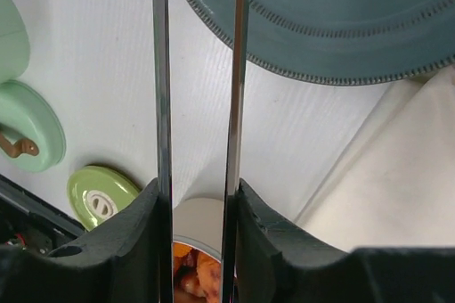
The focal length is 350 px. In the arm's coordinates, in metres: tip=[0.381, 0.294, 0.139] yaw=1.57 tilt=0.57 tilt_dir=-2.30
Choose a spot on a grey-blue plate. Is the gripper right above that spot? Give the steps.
Grey-blue plate: pixel (356, 5)
Going straight down, the gripper lands at: (276, 87)
Offset right in the image ≈ 0.043 m
Offset up in the image ≈ 0.060 m
Image right, in the arm's axes = (cos(yaw), sin(yaw)) = (cos(1.57), sin(1.57)) = (0.001, 1.000)
Image up, in the arm's axes = (-sin(yaw), cos(yaw)) = (-1.000, 0.001)
Move = offset right * image right + offset up * image up = 0.043 * (0.001, 1.000) + 0.060 * (-1.000, 0.001) = (-0.060, 0.043) m
Target = tip + move = (0.381, 0.294) + (-0.060, 0.043) = (0.321, 0.337) m
Length of the move = sqrt((-0.060)^2 + 0.043^2) = 0.074 m
Lined up (within 0.02 m)? 0.074 >= 0.02, so no
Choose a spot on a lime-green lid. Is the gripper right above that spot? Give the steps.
Lime-green lid: pixel (18, 114)
Going straight down, the gripper lands at: (276, 87)
Offset right in the image ≈ -0.260 m
Offset up in the image ≈ -0.065 m
Image right, in the arm's axes = (cos(yaw), sin(yaw)) = (cos(1.57), sin(1.57)) = (0.001, 1.000)
Image up, in the arm's axes = (-sin(yaw), cos(yaw)) = (-1.000, 0.001)
Move = offset right * image right + offset up * image up = -0.260 * (0.001, 1.000) + (-0.065) * (-1.000, 0.001) = (0.065, -0.260) m
Target = tip + move = (0.381, 0.294) + (0.065, -0.260) = (0.446, 0.034) m
Length of the move = sqrt(0.065^2 + (-0.260)^2) = 0.268 m
Lined up (within 0.02 m)? 0.268 >= 0.02, so no
